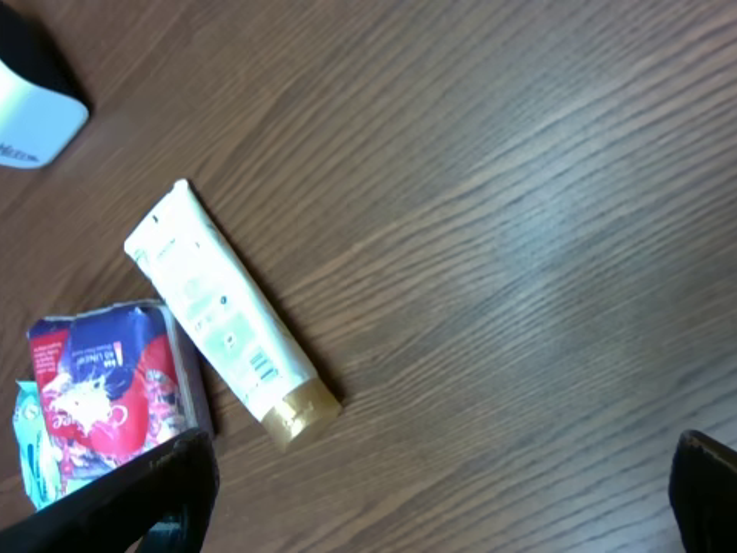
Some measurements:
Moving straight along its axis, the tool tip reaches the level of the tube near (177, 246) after 27 cm.
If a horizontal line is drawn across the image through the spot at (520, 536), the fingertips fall above it.
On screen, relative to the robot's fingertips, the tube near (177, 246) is higher.
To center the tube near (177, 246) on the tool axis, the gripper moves 20 cm to the left and 6 cm down.
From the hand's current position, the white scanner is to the left.
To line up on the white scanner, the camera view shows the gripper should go up.
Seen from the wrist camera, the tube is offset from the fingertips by 20 cm to the left.
